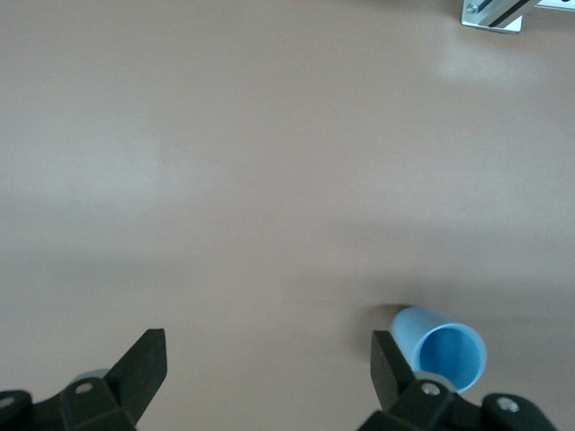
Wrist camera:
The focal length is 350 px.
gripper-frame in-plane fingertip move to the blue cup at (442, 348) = 200 millimetres to the right / 123 millimetres down
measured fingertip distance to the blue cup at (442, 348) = 350 millimetres
